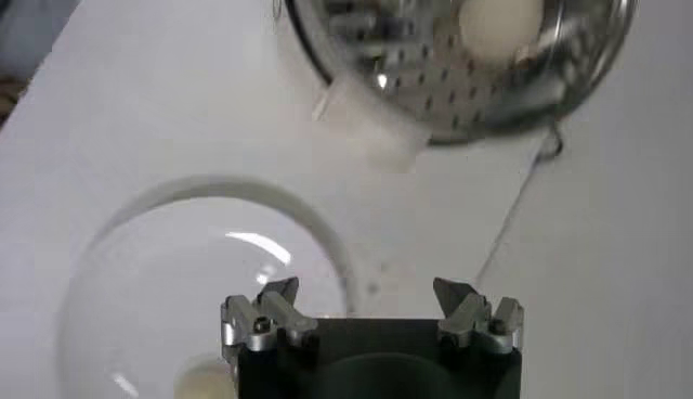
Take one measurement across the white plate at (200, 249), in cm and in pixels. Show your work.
Real size ≈ 30.1 cm
Edge pixels: (58, 354), (307, 232)
Size in the image = √((307 − 58)² + (354 − 232)²) = 277 px
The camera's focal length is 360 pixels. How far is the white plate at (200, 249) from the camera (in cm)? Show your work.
Depth = focal length × real size ÷ size in the image = 360 × 30.1 ÷ 277 = 39.1 cm
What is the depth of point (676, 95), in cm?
42.6
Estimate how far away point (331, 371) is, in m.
0.13
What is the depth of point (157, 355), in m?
0.42
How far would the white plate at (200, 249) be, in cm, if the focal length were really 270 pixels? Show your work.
Depth = focal length × real size ÷ size in the image = 270 × 30.1 ÷ 277 = 29.3 cm
